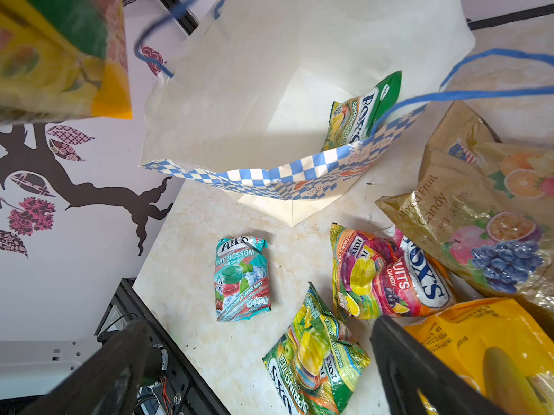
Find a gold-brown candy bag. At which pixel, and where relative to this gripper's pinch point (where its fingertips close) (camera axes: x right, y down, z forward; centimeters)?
(494, 215), offset (21.6, -4.0, 14.6)

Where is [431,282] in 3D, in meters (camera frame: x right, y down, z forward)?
(0.177, 0.080, 0.289)

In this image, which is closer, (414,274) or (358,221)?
(414,274)

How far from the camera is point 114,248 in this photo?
0.656 meters

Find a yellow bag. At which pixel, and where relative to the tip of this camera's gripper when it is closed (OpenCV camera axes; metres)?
(497, 352), offset (0.192, 0.066, 0.120)

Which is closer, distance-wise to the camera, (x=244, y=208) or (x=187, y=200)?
(x=244, y=208)

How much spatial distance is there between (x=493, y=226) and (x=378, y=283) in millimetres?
123

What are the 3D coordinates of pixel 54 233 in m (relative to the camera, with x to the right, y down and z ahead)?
(-0.555, 0.062, 0.542)

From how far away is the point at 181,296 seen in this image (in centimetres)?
53.6

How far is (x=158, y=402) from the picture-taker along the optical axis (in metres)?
0.453

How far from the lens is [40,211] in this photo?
0.511 m

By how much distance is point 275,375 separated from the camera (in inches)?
13.25

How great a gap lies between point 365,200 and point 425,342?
0.204 meters

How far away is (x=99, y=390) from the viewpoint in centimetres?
6.6

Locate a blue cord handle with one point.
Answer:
[512, 93]

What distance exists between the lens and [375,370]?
12.37 inches

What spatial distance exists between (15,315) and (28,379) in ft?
1.306

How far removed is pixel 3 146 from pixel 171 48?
18.51 inches

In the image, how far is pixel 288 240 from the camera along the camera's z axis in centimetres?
44.4

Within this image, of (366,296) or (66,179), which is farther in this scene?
(66,179)
